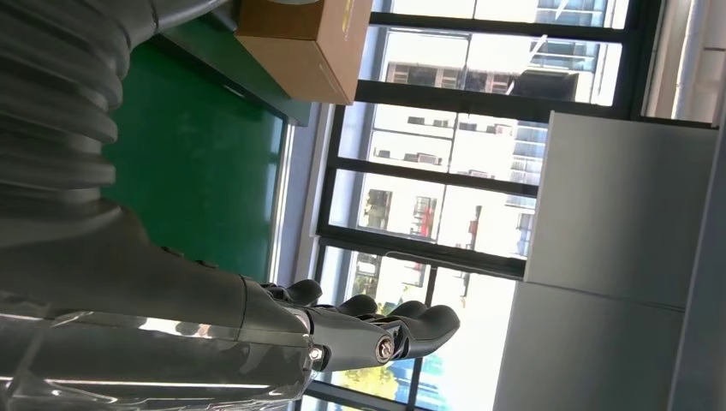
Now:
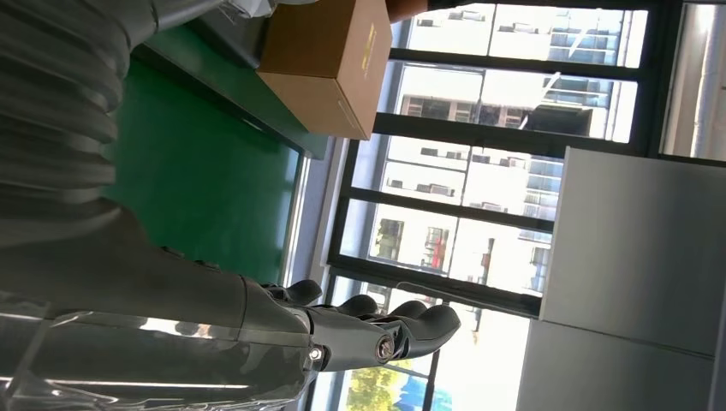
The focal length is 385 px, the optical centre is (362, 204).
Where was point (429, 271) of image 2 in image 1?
[418, 239]
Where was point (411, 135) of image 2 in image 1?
[397, 103]
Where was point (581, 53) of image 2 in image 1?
[568, 15]
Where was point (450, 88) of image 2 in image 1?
[436, 54]
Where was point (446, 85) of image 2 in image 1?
[431, 50]
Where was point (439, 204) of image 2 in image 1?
[426, 172]
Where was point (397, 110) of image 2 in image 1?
[382, 78]
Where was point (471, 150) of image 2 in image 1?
[457, 117]
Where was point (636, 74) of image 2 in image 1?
[621, 36]
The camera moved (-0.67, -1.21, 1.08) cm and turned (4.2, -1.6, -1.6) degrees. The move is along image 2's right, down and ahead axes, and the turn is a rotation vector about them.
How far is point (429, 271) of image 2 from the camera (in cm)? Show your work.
In image 1: (418, 239)
Lens distortion: small
Corrected for the turn = (418, 239) rotated by (-4.2, 1.6, 1.6) degrees = (428, 270)
Disparity in x = 428 − 429 = -1 px, too small to triangulate
Depth by eye ≈ 289.0 cm
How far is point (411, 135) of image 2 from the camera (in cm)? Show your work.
In image 1: (397, 103)
Lens distortion: small
Corrected for the turn = (397, 103) rotated by (-4.2, 1.6, 1.6) degrees = (410, 134)
Disparity in x = 410 − 411 = -1 px, too small to triangulate
Depth by eye ≈ 303.6 cm
